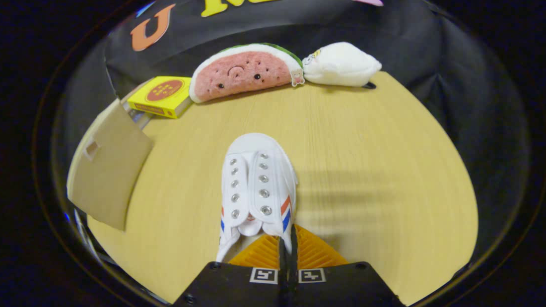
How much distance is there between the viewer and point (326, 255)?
0.084 metres

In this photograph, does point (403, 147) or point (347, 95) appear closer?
point (403, 147)

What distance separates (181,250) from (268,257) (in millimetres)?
148

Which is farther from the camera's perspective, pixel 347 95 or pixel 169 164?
pixel 347 95

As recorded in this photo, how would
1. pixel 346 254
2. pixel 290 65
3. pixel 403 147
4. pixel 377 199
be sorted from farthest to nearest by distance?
1. pixel 290 65
2. pixel 403 147
3. pixel 377 199
4. pixel 346 254

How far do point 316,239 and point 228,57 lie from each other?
41.0cm

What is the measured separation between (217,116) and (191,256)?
0.316 meters

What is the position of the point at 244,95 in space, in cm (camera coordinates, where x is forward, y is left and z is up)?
(38.1, 7.6, 16.8)

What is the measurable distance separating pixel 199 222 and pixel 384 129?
0.336 m

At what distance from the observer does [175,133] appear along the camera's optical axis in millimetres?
330

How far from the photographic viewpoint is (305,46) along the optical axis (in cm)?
45.8

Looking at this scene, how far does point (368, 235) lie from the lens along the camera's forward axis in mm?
126

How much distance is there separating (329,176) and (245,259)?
0.149 metres

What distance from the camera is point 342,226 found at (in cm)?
14.2

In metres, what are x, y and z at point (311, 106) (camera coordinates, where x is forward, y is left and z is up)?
(0.307, -0.076, 0.111)

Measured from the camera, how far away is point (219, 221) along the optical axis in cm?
17.2

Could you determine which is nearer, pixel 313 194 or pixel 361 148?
pixel 313 194

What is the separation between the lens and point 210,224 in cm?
17.0

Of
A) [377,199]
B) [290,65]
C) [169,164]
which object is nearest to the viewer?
[377,199]

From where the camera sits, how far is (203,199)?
0.198 meters

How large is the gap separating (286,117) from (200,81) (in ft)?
0.796

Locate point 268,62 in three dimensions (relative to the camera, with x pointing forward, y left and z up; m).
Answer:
(0.304, 0.018, 0.233)

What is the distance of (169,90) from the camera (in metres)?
0.380
